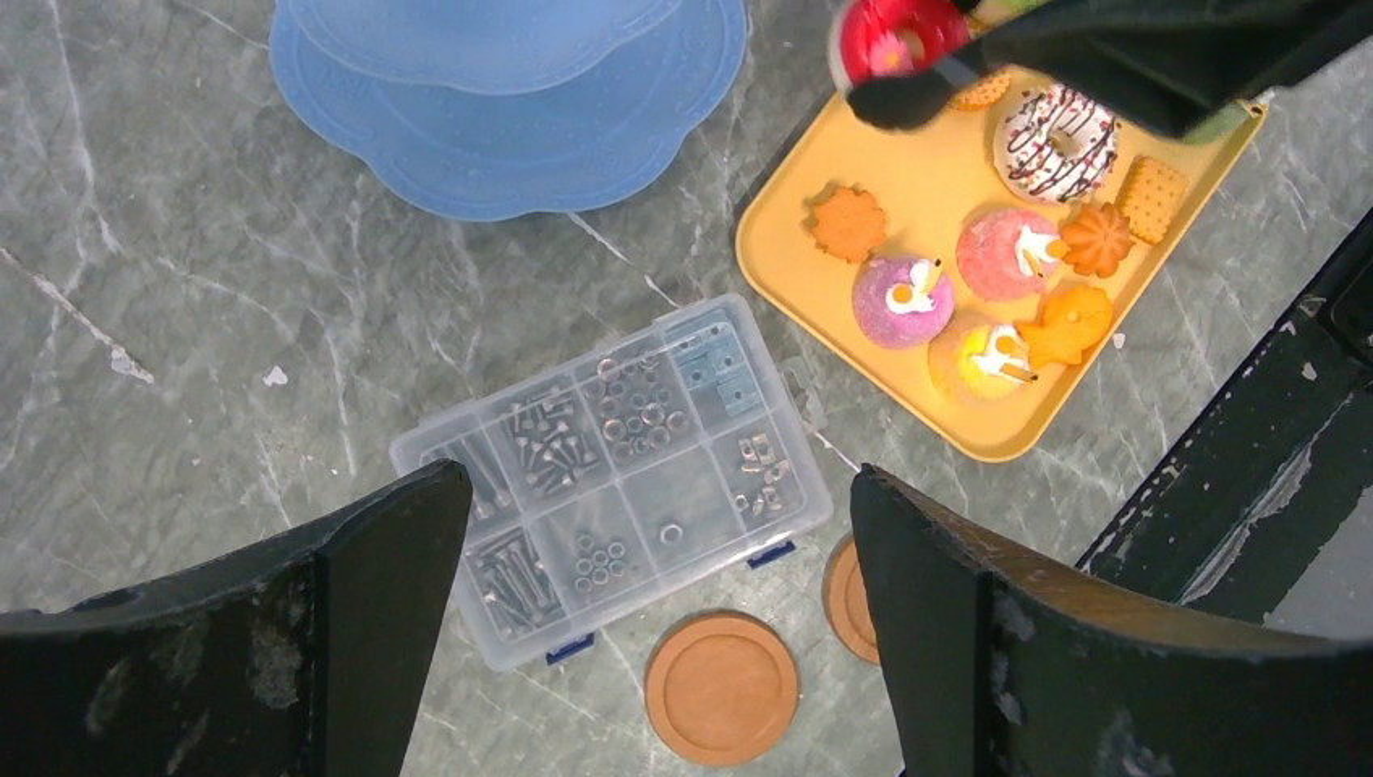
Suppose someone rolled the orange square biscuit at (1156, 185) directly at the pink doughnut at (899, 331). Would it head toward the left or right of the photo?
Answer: left
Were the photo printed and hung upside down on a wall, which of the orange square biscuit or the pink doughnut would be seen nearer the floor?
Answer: the orange square biscuit
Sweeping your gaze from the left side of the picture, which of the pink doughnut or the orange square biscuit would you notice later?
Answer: the orange square biscuit
